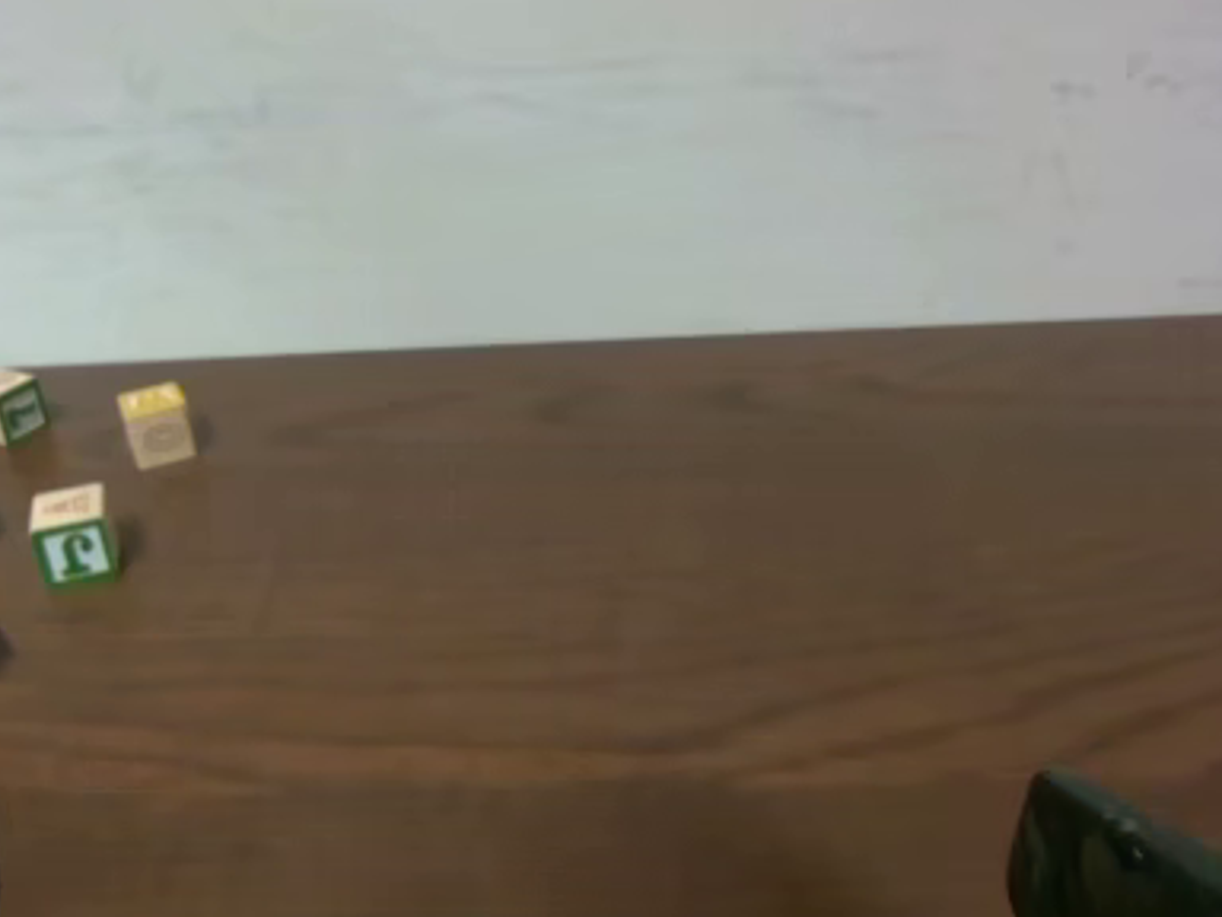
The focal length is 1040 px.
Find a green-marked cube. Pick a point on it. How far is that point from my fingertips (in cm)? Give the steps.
Where the fingertips would meet: pixel (478, 868), depth: about 9.5 cm
Green-marked cube: pixel (68, 511), depth: about 42.3 cm
Ahead = object depth - fingertip depth = 42.3 - 9.5 = 32.8 cm
Right of the fingertips: about -16.9 cm
Down from the fingertips: about -2.6 cm
Distance = sqrt(ahead^2 + right^2 + down^2) = sqrt(32.8^2 + (-16.9)^2 + (-2.6)^2) = 37.0 cm
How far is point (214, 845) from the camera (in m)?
0.31
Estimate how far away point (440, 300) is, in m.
0.60
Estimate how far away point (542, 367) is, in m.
0.58
